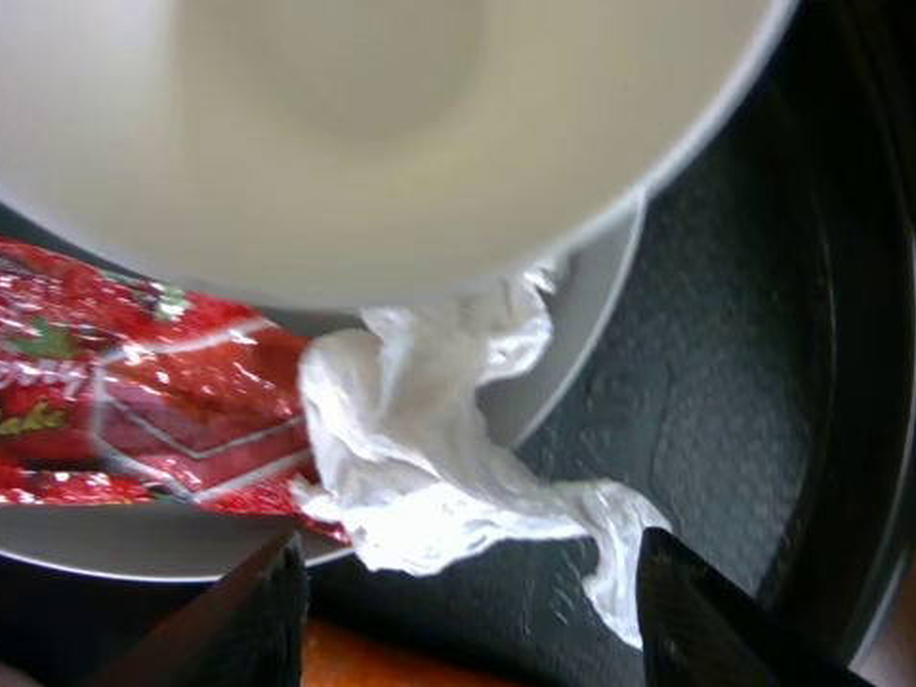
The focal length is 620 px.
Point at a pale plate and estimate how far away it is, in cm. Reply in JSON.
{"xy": [581, 315], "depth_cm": 13.8}
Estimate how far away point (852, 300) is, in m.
0.151
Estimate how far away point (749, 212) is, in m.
0.145
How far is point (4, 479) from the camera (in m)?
0.123
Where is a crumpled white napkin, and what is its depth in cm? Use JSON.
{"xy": [439, 458], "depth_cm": 11.4}
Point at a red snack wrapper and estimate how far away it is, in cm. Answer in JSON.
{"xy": [39, 403], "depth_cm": 12.4}
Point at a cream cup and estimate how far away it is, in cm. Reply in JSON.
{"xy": [439, 115], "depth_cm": 12.7}
